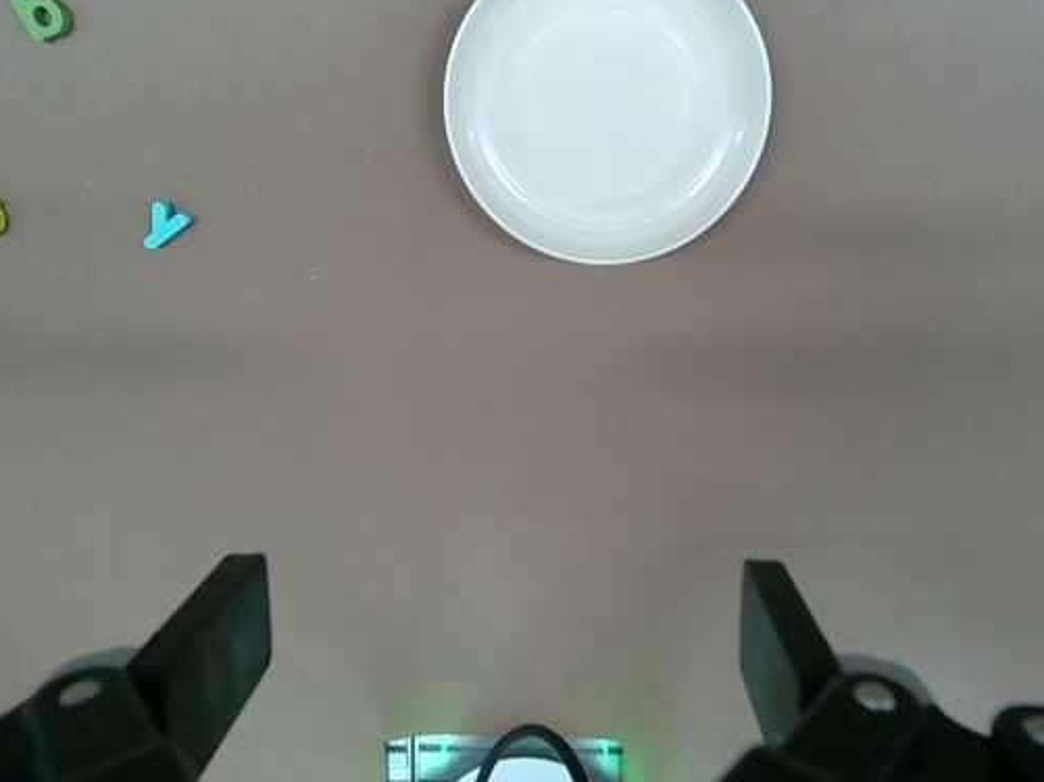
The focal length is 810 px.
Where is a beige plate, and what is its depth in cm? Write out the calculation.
Position in the image: (607, 94)
Edges: (442, 96), (772, 96)
Size in pixels = 772 - 442 = 330 px
Real size ≈ 19.9 cm
Depth = focal length * real size / size in pixels = 810 * 19.9 / 330 = 48.8 cm
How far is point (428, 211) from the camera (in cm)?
52.8
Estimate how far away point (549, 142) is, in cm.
51.1
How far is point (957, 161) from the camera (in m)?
0.524
